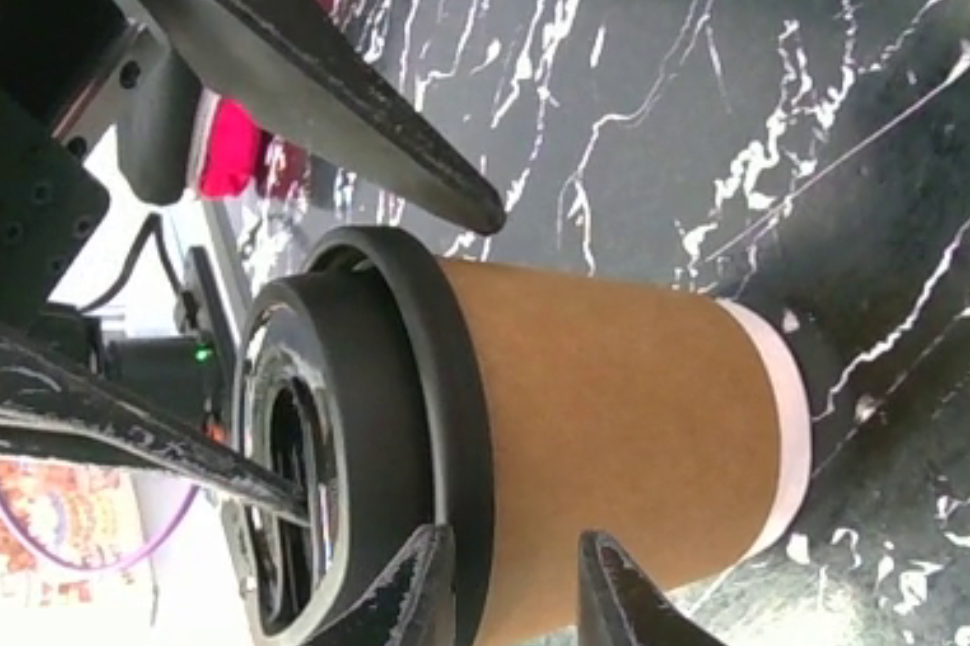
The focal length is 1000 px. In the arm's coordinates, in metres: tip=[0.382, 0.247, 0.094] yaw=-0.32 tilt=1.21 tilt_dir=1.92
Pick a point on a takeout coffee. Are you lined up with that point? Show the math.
Takeout coffee: at (617, 443)
Where the gripper would land if lowered vertically: (892, 501)
Offset right in the picture ≈ -0.015 m
Offset up in the picture ≈ 0.013 m
Picture right, in the arm's axes = (cos(yaw), sin(yaw)) = (cos(-0.32), sin(-0.32)) = (0.949, -0.315)
Picture up, in the arm's axes = (-sin(yaw), cos(yaw)) = (0.315, 0.949)
Move = offset right × picture right + offset up × picture up = -0.015 × (0.949, -0.315) + 0.013 × (0.315, 0.949) = (-0.010, 0.017) m
New position = tip + move = (0.382, 0.247) + (-0.010, 0.017) = (0.372, 0.264) m
Length of the move = √((-0.010)² + 0.017²) = 0.01972 m
Lined up (within 0.02 m)? 0.01972 < 0.02, so yes
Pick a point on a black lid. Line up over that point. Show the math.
Black lid: at (454, 380)
Where the gripper would land if lowered vertically: (892, 501)
Offset right in the picture ≈ -0.011 m
Offset up in the picture ≈ 0.025 m
Picture right, in the arm's axes = (cos(yaw), sin(yaw)) = (cos(-0.32), sin(-0.32)) = (0.949, -0.315)
Picture up, in the arm's axes = (-sin(yaw), cos(yaw)) = (0.315, 0.949)
Move = offset right × picture right + offset up × picture up = -0.011 × (0.949, -0.315) + 0.025 × (0.315, 0.949) = (-0.003, 0.027) m
New position = tip + move = (0.382, 0.247) + (-0.003, 0.027) = (0.379, 0.274) m
Length of the move = √((-0.003)² + 0.027²) = 0.027 m
Lined up before moving (within 0.02 m)? 0.027 ≥ 0.02, so no
